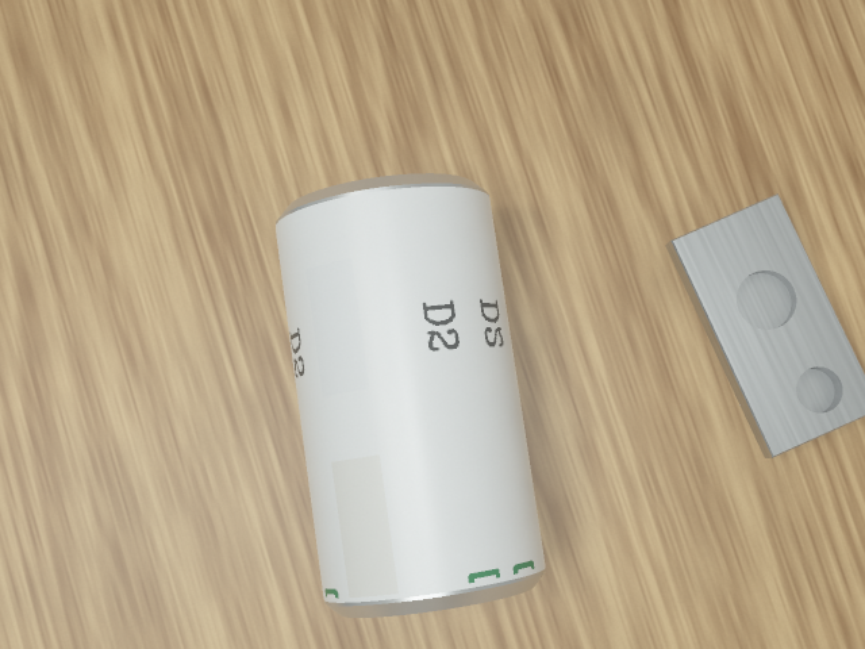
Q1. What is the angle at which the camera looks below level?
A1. 83 degrees

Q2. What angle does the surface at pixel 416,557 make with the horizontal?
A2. 6 degrees

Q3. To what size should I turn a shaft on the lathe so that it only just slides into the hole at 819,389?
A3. 1.5 centimeters

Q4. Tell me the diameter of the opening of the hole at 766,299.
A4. 1.9 centimeters

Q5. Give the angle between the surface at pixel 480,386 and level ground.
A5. 39 degrees

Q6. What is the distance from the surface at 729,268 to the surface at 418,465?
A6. 13.0 centimeters

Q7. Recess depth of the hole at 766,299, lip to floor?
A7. 0.6 centimeters

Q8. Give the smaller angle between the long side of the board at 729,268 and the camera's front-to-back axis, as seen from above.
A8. 20 degrees

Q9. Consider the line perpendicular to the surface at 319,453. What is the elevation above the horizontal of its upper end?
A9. 34 degrees

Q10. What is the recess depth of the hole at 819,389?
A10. 0.8 centimeters

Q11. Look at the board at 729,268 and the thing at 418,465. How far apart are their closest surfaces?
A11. 6.1 centimeters

